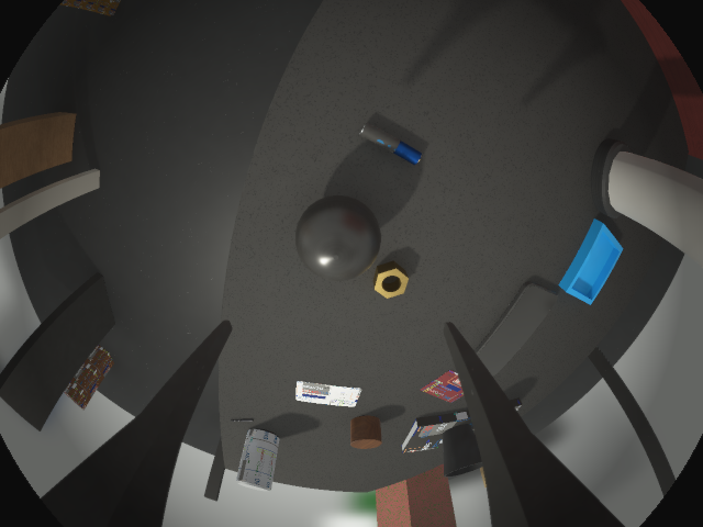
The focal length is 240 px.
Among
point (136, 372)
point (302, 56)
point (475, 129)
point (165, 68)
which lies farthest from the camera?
point (136, 372)

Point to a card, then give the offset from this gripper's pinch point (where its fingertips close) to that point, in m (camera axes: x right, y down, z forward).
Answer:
[327, 394], offset (-0.025, 0.152, 0.203)

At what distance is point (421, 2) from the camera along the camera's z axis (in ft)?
0.323

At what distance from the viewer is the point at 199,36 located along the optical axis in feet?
1.715

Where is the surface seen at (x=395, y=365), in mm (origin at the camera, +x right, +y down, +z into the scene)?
(52, 120, 266)

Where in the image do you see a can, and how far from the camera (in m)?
(258,460), 0.309 m

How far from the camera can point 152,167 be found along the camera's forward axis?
775mm

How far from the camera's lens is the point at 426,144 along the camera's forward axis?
0.156 metres

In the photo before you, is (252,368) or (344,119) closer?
(344,119)

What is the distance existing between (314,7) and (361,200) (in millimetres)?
953

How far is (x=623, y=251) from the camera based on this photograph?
0.195m

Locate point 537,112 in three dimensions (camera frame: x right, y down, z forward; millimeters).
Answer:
(158, -128, 134)

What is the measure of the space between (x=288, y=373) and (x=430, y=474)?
1741 mm

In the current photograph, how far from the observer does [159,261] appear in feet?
3.286

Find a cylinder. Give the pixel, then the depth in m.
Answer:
(365,433), 0.301 m

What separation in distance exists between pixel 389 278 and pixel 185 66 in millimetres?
1137

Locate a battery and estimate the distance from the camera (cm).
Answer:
(391, 143), 14.7 cm

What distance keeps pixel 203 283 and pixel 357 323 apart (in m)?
1.118

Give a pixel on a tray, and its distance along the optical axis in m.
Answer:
(594, 266), 0.202 m

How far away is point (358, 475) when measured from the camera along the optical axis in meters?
0.563

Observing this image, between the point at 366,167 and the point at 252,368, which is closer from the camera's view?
the point at 366,167

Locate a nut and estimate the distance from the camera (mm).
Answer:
(393,286), 205 mm

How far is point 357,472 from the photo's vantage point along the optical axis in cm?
53.7
